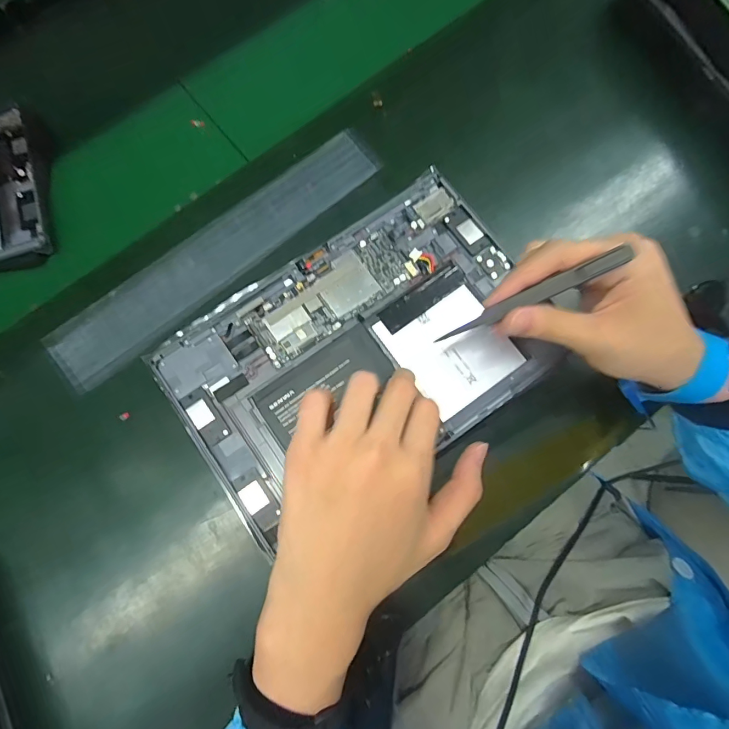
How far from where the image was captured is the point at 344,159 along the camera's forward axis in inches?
15.85

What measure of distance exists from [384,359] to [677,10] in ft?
1.41

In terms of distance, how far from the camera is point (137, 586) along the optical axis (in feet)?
1.02

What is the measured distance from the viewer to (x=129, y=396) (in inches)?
13.72

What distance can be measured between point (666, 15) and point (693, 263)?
232mm

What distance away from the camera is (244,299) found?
30.9 centimetres

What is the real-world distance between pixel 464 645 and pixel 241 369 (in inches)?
13.06

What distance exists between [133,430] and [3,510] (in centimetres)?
11.5

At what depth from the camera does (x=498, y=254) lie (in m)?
0.32

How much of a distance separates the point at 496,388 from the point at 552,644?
0.25m

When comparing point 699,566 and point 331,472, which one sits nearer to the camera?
point 331,472

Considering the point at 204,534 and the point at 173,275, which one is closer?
the point at 204,534

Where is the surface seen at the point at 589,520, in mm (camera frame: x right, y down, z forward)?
(216, 151, 421)

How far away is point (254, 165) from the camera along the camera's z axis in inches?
15.88

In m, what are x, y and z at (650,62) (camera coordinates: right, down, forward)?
(0.269, -0.285, 0.433)

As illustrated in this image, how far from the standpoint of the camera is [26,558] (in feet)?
1.01

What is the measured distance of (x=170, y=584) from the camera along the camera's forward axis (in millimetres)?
311

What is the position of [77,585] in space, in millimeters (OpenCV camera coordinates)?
(-217, 167, 310)

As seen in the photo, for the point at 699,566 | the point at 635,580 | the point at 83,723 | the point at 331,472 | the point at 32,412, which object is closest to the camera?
the point at 331,472

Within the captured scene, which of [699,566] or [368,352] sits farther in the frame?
[699,566]

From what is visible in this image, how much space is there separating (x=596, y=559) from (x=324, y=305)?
34.1 cm

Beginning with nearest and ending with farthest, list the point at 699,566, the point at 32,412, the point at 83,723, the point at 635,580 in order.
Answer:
the point at 83,723
the point at 32,412
the point at 635,580
the point at 699,566

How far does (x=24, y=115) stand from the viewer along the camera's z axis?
416mm
